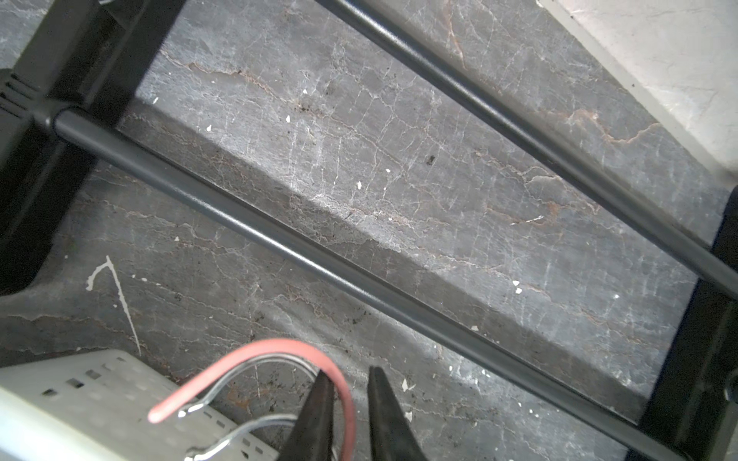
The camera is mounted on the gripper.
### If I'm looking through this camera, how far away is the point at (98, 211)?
17.5 cm.

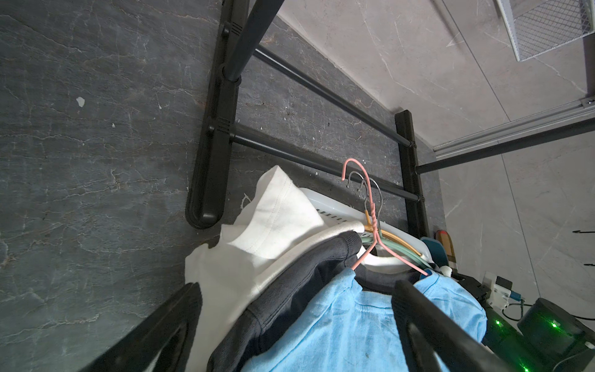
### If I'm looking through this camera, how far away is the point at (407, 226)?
57.0 cm.

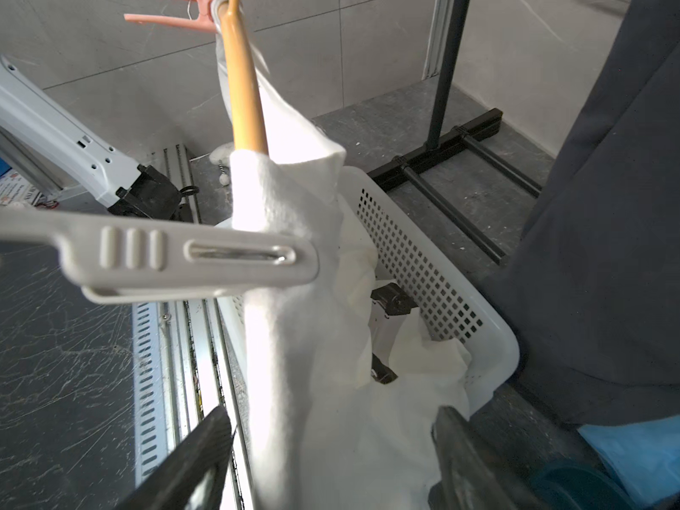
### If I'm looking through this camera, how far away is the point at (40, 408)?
38.4 cm.

